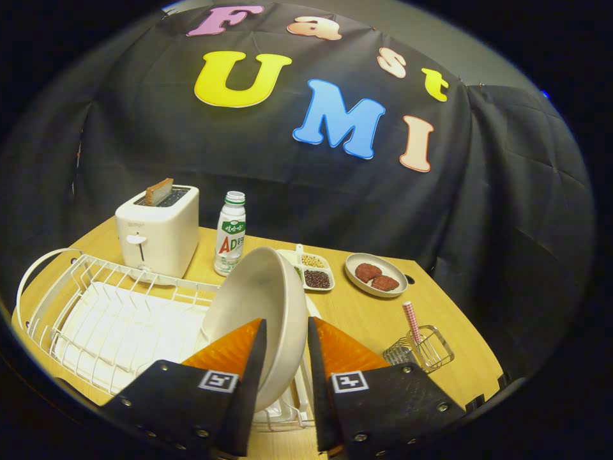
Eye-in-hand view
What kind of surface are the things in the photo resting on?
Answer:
They are on a light wood-coloured table.
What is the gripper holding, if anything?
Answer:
A white bowl
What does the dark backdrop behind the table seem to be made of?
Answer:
Black fabric
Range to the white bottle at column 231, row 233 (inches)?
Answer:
14.4 inches.
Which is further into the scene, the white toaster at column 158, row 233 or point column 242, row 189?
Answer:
Point column 242, row 189.
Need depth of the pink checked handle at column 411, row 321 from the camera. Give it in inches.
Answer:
10.0 inches.
